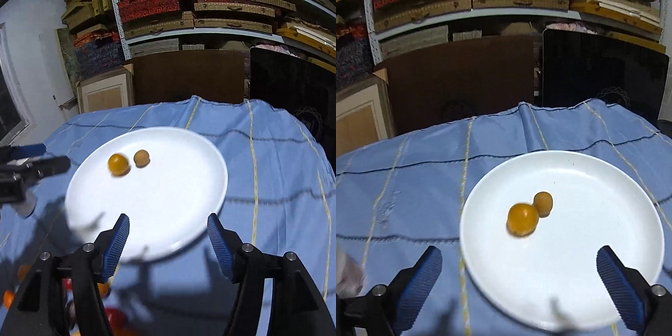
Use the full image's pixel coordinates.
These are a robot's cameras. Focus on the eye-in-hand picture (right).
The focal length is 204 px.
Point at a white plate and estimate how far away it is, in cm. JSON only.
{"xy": [588, 290], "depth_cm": 20.0}
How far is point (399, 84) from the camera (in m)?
0.848
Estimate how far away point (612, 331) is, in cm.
16.9
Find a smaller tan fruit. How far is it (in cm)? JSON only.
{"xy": [543, 203], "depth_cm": 25.3}
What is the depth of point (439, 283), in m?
0.210
